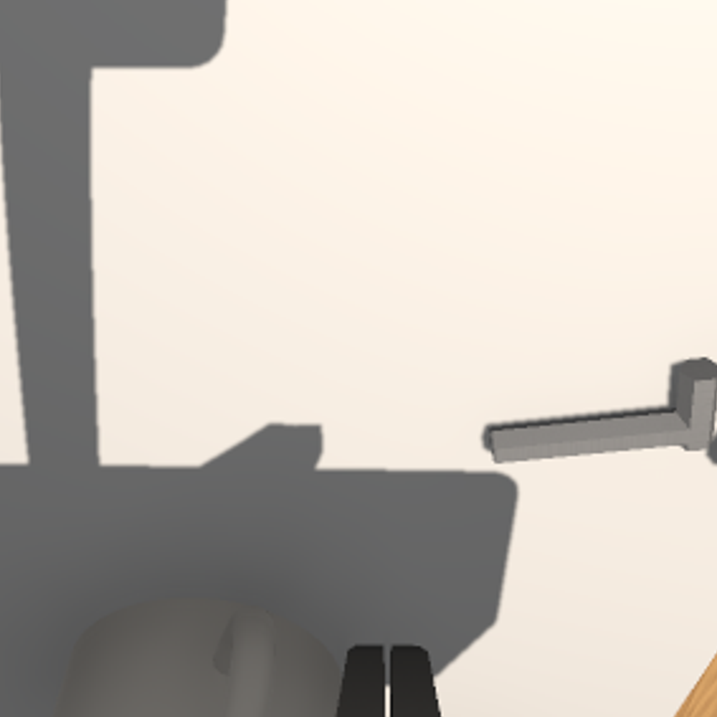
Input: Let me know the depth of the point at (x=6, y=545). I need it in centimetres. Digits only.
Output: 24.1
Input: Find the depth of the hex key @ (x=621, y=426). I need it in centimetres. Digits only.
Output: 20.5
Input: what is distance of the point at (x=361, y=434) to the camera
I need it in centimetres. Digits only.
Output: 21.5
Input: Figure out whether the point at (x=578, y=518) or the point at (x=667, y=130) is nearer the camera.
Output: point at (x=667, y=130)
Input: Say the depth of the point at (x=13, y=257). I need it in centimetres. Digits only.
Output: 18.8
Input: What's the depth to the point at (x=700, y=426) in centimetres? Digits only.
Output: 20.2
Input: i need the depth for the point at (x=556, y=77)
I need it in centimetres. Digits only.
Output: 16.4
